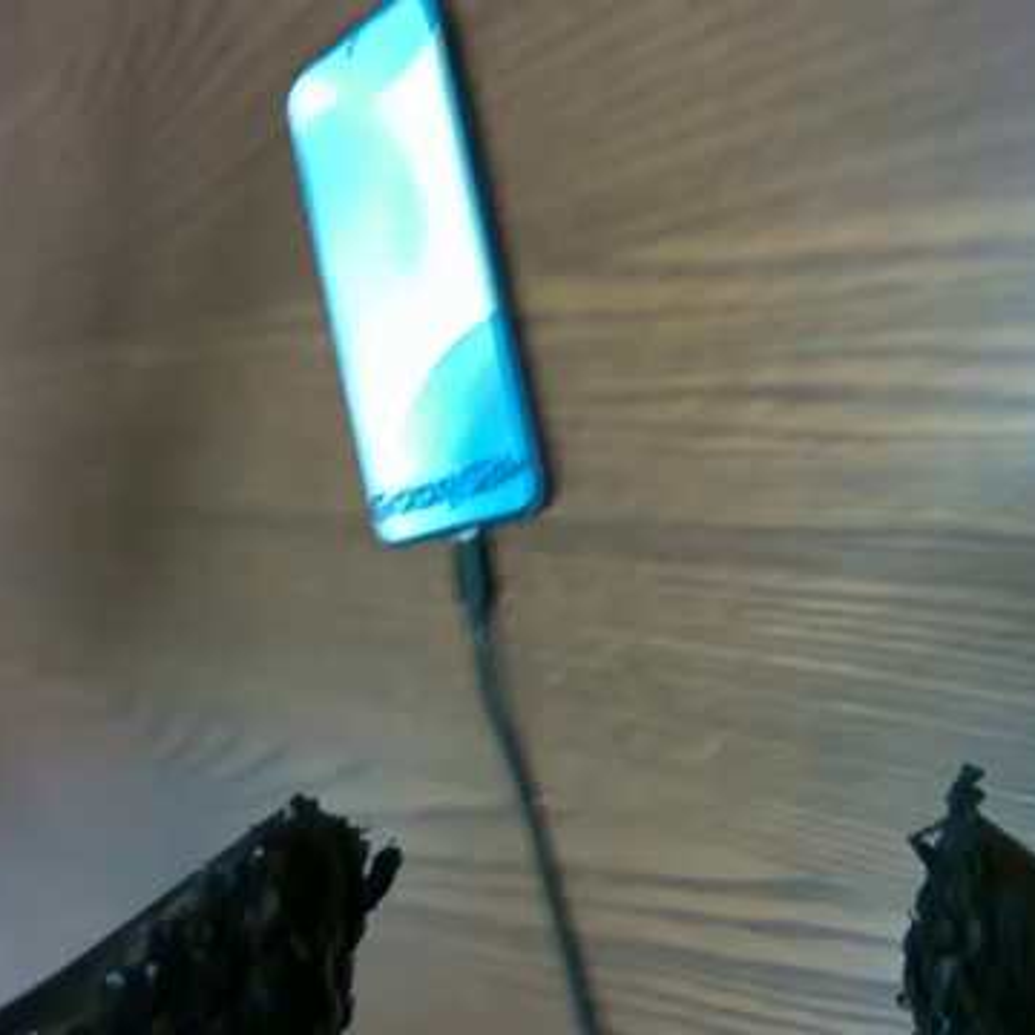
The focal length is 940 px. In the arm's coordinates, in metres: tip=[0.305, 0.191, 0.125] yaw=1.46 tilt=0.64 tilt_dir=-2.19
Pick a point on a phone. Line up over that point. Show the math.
Phone: pixel (418, 314)
Where the gripper would land: (987, 602)
Offset right in the picture: about -0.171 m
Offset up in the picture: about 0.069 m
Picture right, in the arm's axes = (cos(yaw), sin(yaw)) = (cos(1.46), sin(1.46)) = (0.111, 0.994)
Picture up, in the arm's axes = (-sin(yaw), cos(yaw)) = (-0.994, 0.111)
Move = offset right * picture right + offset up * picture up = -0.171 * (0.111, 0.994) + 0.069 * (-0.994, 0.111) = (-0.088, -0.162) m
New position = tip + move = (0.305, 0.191) + (-0.088, -0.162) = (0.217, 0.029) m
Length of the move = sqrt((-0.088)^2 + (-0.162)^2) = 0.184 m
Lined up before moving (within 0.02 m)? 0.184 >= 0.02, so no
